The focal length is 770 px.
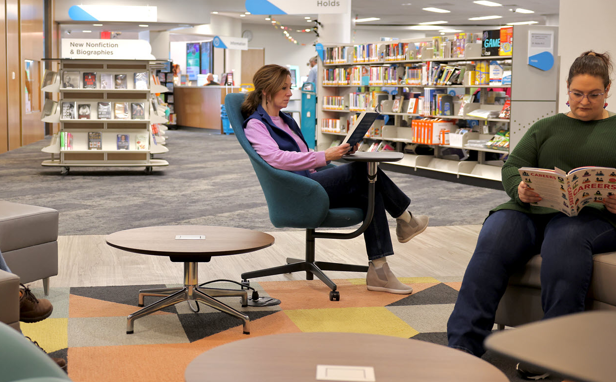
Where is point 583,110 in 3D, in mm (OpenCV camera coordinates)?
(1083, -319, 3102)

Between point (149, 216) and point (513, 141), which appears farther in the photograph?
point (513, 141)

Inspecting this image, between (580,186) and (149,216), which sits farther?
(149,216)

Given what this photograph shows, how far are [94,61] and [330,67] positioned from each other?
4473mm

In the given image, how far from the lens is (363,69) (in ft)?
38.1

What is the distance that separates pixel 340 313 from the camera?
354cm

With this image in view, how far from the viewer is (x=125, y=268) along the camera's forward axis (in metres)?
4.38

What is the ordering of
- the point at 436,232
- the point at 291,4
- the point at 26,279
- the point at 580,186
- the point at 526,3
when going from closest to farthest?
the point at 580,186
the point at 26,279
the point at 436,232
the point at 291,4
the point at 526,3

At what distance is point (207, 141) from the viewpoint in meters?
15.7

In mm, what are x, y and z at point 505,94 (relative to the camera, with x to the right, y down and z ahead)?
(2347, -1150, 9291)

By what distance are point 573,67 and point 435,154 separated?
7033 mm

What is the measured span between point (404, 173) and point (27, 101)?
7636mm

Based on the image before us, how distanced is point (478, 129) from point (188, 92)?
1191cm

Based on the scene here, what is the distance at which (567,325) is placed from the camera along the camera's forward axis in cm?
96

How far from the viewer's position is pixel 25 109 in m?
13.9

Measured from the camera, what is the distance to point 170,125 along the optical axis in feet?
68.0

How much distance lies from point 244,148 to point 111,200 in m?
3.71

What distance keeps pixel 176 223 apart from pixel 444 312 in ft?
9.58

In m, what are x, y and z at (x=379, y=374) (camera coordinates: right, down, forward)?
(0.16, 0.41, 1.73)

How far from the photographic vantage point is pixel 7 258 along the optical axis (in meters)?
3.35

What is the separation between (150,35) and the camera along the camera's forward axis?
69.8 feet

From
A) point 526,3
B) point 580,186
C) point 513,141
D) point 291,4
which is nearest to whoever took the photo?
point 580,186

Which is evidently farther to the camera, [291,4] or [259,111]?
[291,4]
